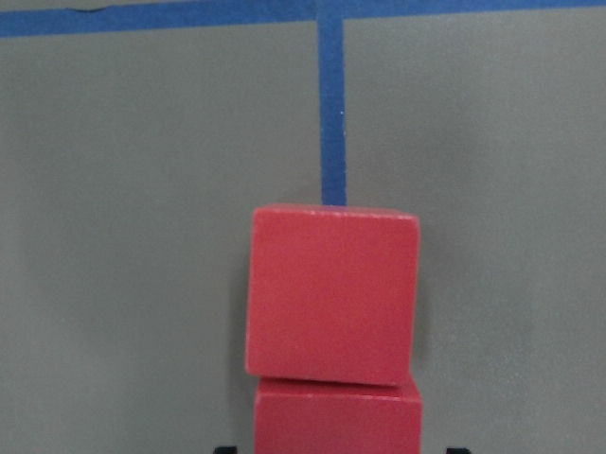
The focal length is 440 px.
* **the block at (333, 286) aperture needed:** 4.8cm.
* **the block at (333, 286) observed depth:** 12.8cm.
